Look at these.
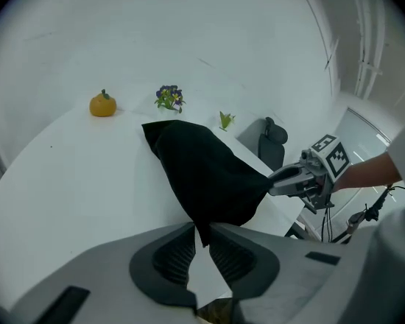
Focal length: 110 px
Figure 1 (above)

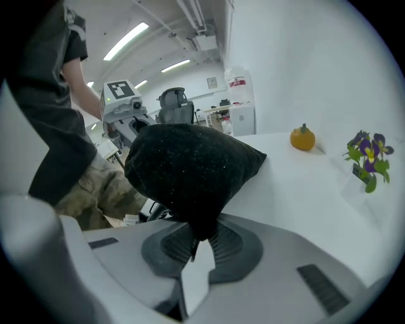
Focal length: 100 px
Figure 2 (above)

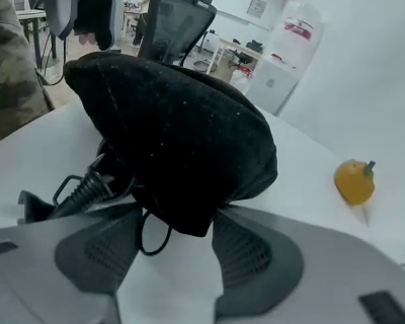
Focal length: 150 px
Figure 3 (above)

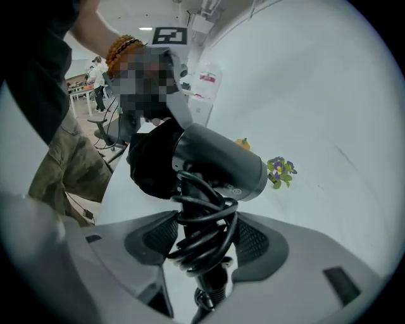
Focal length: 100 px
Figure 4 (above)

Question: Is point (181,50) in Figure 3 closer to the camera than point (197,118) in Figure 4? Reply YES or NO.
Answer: YES.

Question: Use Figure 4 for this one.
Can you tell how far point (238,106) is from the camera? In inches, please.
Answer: 26.3

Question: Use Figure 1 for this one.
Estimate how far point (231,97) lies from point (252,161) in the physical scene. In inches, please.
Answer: 15.3

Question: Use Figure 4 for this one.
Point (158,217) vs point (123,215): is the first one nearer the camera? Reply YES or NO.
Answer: YES.

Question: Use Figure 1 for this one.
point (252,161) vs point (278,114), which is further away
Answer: point (278,114)

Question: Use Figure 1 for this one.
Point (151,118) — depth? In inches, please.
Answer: 17.8

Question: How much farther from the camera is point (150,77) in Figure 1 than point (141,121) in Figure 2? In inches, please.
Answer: 7.8

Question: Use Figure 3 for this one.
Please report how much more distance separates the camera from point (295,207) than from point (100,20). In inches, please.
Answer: 4.2

